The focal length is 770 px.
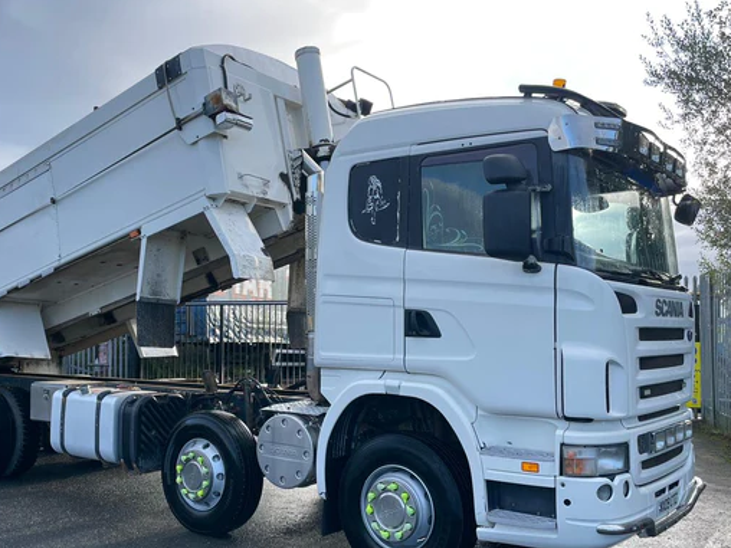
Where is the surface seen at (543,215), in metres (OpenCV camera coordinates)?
(1.02, -0.34, 4.54)

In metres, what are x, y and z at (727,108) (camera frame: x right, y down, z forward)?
(4.00, -1.83, 8.94)

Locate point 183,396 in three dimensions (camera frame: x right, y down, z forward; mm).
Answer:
(-1672, 1122, 6909)

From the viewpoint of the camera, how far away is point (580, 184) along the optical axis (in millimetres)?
4637

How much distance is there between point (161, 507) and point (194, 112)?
3592 millimetres

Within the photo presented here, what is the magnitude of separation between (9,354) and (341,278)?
4.38 metres

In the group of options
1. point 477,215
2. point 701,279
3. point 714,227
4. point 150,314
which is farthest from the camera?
point 701,279

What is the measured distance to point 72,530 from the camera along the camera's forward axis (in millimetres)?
6161

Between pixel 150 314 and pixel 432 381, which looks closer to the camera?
pixel 432 381

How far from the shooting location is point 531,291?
4496mm

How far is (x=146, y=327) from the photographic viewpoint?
6601mm

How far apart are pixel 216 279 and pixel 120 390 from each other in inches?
57.1

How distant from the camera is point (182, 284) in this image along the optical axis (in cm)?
711

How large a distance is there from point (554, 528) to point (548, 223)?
1.73 metres

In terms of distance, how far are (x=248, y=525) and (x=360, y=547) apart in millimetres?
1797

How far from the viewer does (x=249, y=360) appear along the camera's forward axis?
47.0 ft

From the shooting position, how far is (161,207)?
21.2 feet

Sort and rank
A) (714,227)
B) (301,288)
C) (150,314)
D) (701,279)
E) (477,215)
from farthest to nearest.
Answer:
(701,279) → (714,227) → (301,288) → (150,314) → (477,215)

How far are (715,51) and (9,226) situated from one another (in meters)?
7.76

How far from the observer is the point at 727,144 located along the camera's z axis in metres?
8.99

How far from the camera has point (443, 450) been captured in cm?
479

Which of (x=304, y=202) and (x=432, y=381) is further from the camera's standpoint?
(x=304, y=202)

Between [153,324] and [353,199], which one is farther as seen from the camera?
[153,324]
